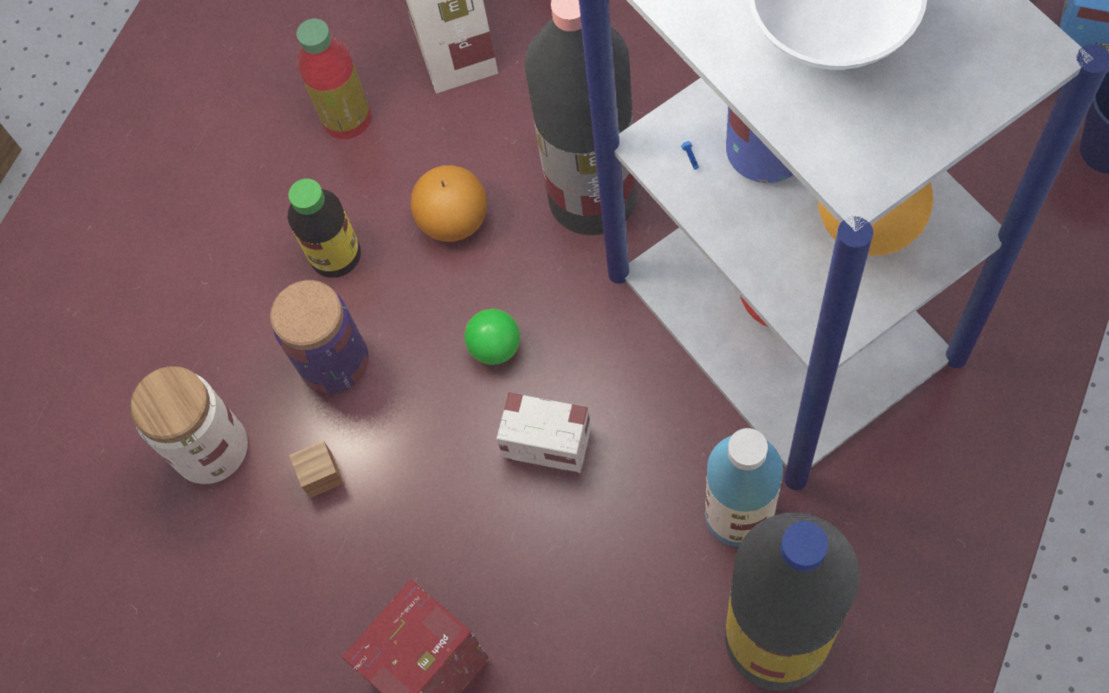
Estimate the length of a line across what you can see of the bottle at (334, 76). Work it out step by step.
Real size ≈ 5.1 cm
Edges: (307, 88), (356, 68)
Size in pixels = √((356 − 307)² + (88 − 68)²) = 53 px
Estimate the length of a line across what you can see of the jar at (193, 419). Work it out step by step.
Real size ≈ 6.9 cm
Edges: (160, 454), (218, 395)
Size in pixels = √((218 − 160)² + (454 − 395)²) = 83 px
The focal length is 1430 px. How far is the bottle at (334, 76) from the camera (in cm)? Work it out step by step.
Depth = focal length × real size ÷ size in pixels = 1430 × 5.1 ÷ 53 = 137.6 cm
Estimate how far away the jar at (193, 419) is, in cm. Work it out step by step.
Depth = focal length × real size ÷ size in pixels = 1430 × 6.9 ÷ 83 = 118.9 cm
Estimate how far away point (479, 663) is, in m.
1.222
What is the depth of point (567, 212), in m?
1.365
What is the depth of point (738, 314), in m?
1.341
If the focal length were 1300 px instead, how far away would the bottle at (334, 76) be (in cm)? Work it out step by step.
Depth = focal length × real size ÷ size in pixels = 1300 × 5.1 ÷ 53 = 125.1 cm
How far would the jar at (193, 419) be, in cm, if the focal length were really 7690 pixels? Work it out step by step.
Depth = focal length × real size ÷ size in pixels = 7690 × 6.9 ÷ 83 = 639.3 cm
